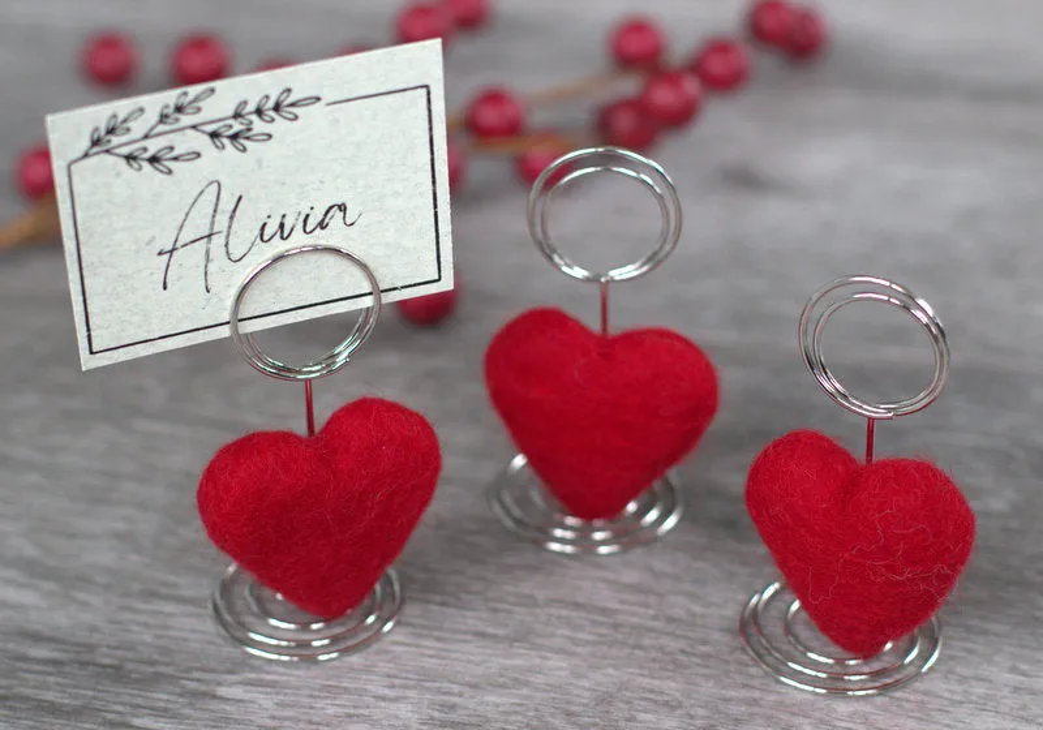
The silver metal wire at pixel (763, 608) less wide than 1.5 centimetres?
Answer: No.
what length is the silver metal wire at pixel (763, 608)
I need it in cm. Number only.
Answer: 8.6
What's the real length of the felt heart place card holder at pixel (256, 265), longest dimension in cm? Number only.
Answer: 11.6
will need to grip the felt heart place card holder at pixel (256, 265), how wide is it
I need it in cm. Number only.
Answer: 7.4
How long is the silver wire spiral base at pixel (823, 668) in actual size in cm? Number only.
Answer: 4.0
